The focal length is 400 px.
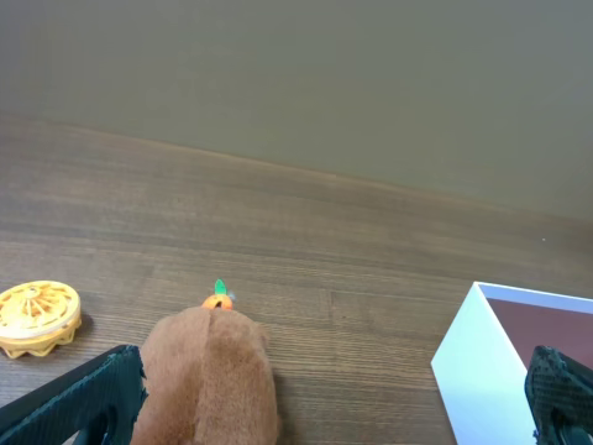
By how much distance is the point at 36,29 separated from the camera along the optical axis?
0.527 m

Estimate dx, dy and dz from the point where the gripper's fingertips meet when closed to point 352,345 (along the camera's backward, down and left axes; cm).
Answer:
(-23.3, 6.8, -3.8)

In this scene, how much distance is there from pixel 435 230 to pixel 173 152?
0.374 m

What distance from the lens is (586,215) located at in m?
0.658

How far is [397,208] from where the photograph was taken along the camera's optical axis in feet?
1.844

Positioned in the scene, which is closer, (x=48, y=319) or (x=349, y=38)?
(x=48, y=319)

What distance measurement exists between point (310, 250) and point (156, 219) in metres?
0.163

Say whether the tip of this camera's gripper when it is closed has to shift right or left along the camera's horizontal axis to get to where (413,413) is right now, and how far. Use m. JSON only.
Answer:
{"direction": "right", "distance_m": 0.076}

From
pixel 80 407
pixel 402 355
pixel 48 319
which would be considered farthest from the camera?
pixel 402 355

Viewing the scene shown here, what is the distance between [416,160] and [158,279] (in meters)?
0.422

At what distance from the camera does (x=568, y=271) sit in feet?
1.660

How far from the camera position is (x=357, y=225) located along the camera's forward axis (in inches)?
19.63

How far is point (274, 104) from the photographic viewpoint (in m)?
0.568

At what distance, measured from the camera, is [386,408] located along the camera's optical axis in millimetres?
282

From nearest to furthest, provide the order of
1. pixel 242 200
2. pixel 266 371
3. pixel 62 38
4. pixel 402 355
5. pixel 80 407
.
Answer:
pixel 80 407, pixel 266 371, pixel 402 355, pixel 242 200, pixel 62 38

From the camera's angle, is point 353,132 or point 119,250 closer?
point 119,250

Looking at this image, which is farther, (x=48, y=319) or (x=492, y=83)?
(x=492, y=83)

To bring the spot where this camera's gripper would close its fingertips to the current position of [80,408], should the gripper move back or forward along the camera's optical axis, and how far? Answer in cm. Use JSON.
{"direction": "back", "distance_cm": 1.8}

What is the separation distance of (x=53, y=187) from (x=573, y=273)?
0.637 m

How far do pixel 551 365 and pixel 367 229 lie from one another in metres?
0.416

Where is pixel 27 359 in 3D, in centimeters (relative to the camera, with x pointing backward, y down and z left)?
(-27.2, 8.7, 17.0)

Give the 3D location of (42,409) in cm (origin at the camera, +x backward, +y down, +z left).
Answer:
(-6.9, 3.0, 4.1)

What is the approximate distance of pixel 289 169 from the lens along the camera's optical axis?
600 millimetres

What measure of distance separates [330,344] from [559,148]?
20.45 inches

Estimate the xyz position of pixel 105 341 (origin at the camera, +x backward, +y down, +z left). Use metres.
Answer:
(-0.293, 0.083, 0.132)

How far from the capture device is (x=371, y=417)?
10.82 inches

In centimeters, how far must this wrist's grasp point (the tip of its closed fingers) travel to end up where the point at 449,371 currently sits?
23.6
